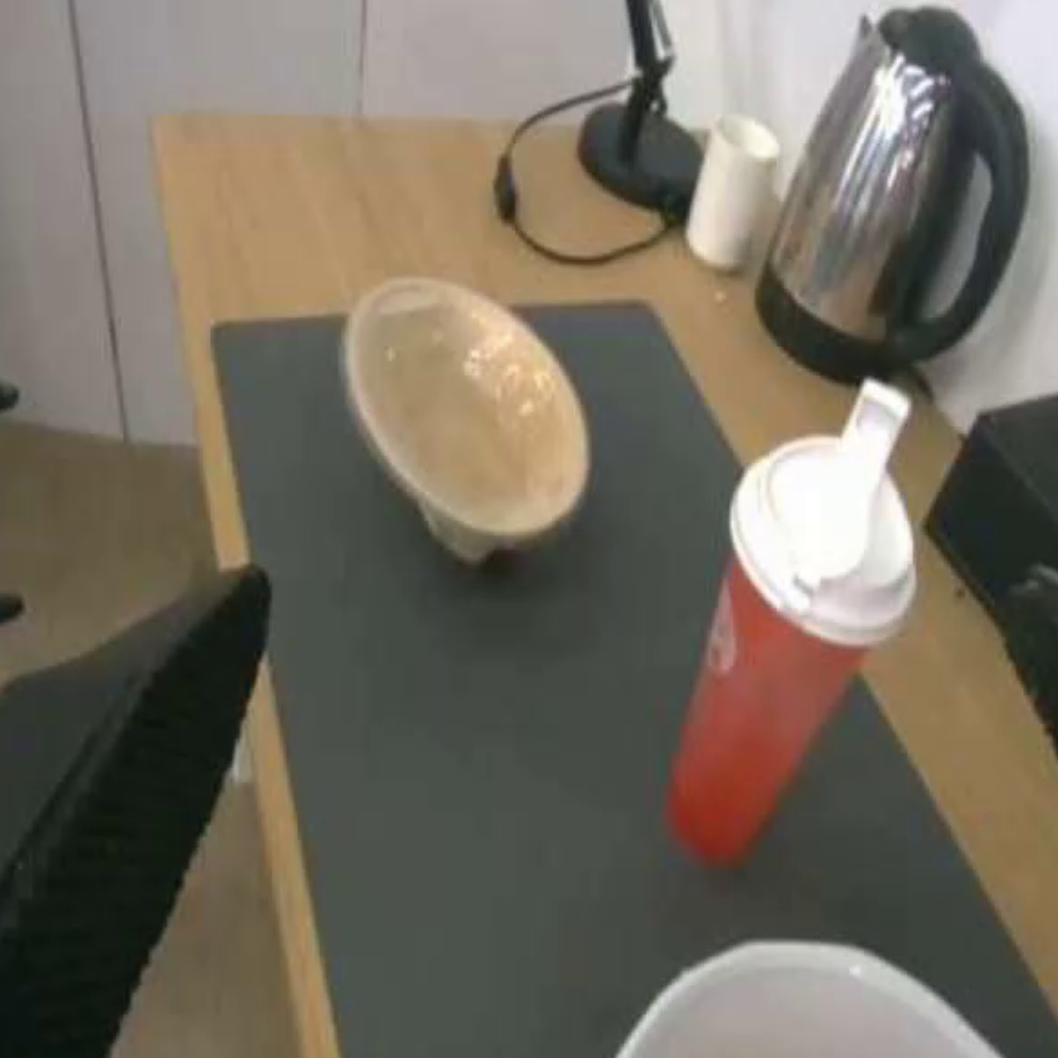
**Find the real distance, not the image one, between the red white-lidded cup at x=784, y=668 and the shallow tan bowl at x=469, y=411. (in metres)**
0.319 metres

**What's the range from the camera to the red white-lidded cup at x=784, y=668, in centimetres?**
The red white-lidded cup at x=784, y=668 sits about 41.2 centimetres away.

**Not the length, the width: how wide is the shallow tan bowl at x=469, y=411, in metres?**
Looks like 0.207 metres.

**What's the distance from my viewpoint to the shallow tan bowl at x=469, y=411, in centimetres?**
That's 64.8 centimetres.

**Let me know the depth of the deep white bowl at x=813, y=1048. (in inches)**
I'd say 16.4 inches.

